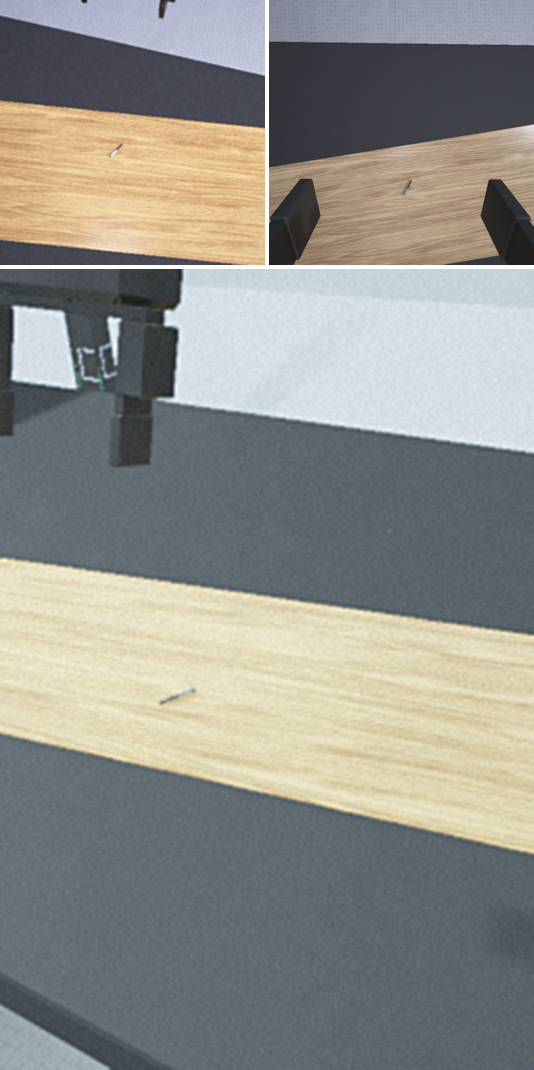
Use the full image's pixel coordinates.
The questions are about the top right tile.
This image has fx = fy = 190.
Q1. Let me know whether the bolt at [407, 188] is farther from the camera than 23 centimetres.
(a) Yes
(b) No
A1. (a)

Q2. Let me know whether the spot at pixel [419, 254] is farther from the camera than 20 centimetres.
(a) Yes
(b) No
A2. (a)

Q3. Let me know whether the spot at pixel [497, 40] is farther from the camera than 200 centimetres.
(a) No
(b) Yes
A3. (a)

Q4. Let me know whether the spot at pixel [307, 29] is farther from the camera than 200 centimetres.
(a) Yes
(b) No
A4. (b)

